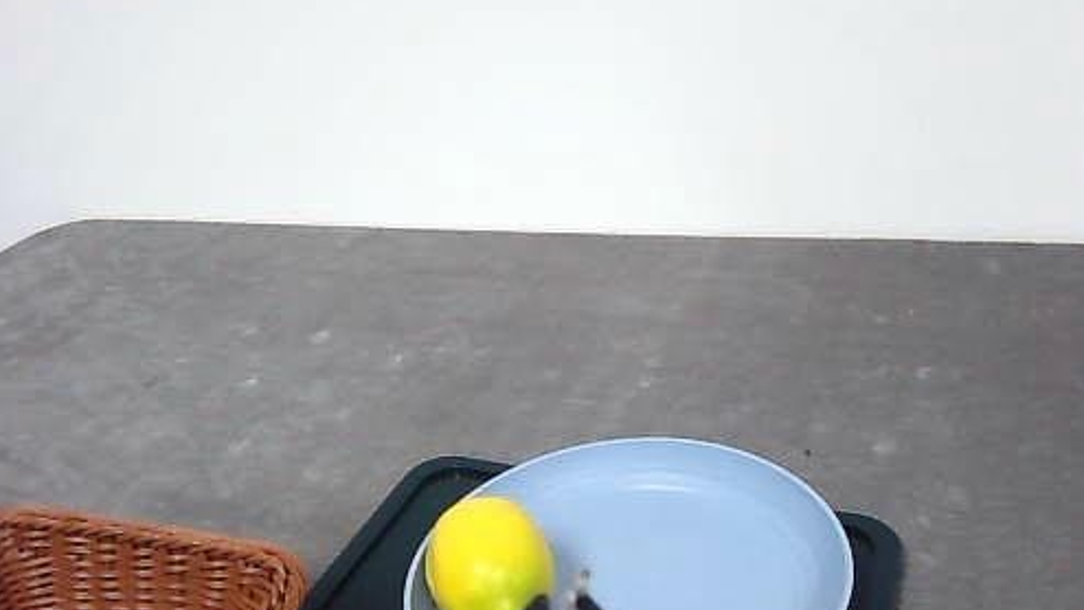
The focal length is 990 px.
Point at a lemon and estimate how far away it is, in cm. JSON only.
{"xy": [488, 551], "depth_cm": 42.0}
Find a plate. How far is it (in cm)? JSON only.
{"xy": [716, 558], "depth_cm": 46.8}
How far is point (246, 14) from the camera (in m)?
0.838
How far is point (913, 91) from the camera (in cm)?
69.4
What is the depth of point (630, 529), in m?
0.491
